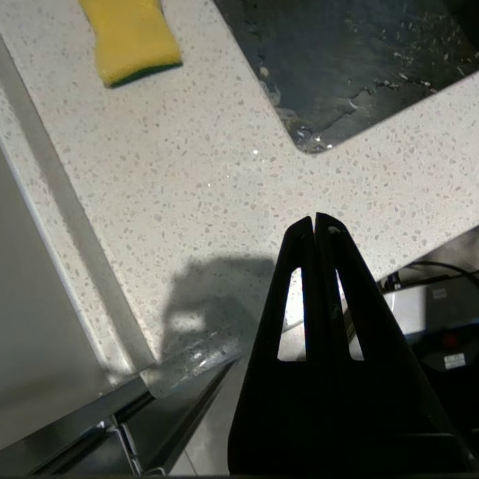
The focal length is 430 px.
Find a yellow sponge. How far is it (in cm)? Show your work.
Location: (136, 42)
Opposite edges: (95, 43), (166, 24)
Span in pixels = √((166 − 95)² + (43 − 24)²) = 73 px
Actual span ≈ 5.2 cm
Depth = focal length × actual span ÷ span in pixels = 430 × 5.2 ÷ 73 = 30.6 cm
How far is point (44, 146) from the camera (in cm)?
30.1
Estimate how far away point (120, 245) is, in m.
0.306
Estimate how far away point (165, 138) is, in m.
0.315
